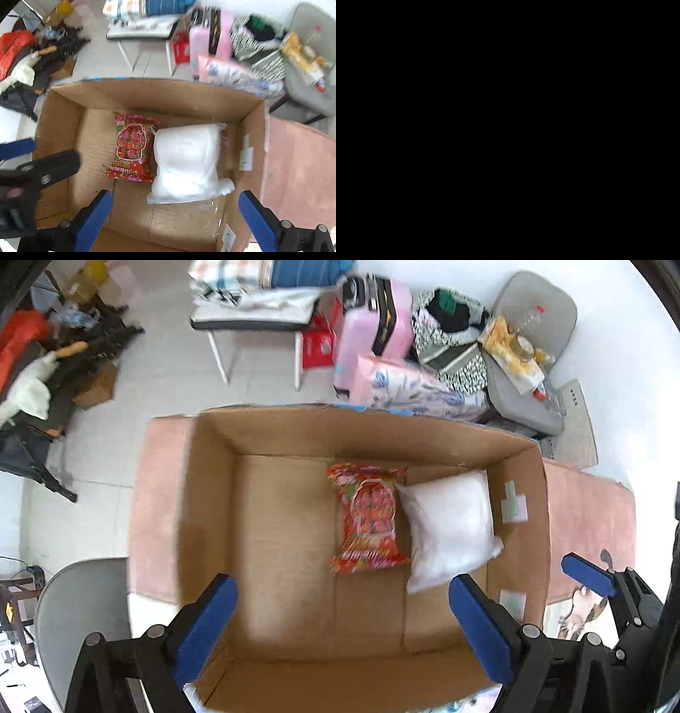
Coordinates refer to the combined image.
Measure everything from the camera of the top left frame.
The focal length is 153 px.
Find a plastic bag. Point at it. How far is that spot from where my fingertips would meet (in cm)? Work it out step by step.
Where the fingertips would meet: at (176, 190), depth ≈ 12.9 cm
Plastic bag: at (189, 162), depth ≈ 19.5 cm
Ahead = object depth − fingertip depth = 19.5 − 12.9 = 6.6 cm
Right of the fingertips ≈ 1.6 cm
Down from the fingertips ≈ -1.8 cm
Total distance = √(ahead² + right² + down²) = √(6.6² + 1.6² + (-1.8)²) = 7.0 cm
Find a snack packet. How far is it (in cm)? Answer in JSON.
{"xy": [133, 147], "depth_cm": 22.8}
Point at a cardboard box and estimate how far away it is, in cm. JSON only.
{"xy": [151, 91], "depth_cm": 18.8}
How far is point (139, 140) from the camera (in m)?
0.23
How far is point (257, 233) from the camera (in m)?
0.07
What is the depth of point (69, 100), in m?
0.23
